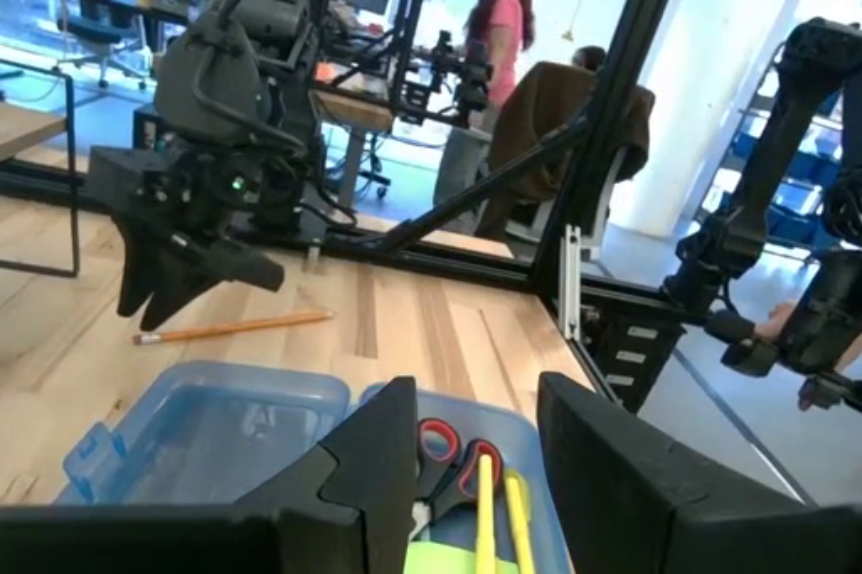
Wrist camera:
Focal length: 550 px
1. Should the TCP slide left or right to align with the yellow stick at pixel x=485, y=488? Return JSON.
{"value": "right"}
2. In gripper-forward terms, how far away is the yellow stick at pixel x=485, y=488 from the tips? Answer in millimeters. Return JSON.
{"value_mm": 212}
